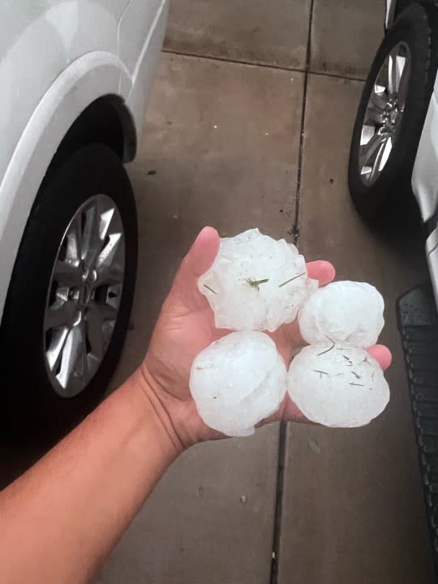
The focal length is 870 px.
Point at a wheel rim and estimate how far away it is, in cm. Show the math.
Position in the image: (84, 295)
Edges: (65, 396), (102, 195)
Span in the image = √((102 − 65)² + (396 − 195)²) = 204 px
Physical span ≈ 48.0 cm
Depth = focal length × physical span / span in the image = 870 × 48.0 / 204 = 204.7 cm
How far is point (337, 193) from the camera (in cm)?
282.1
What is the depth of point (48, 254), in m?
1.78
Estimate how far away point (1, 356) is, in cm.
179.8
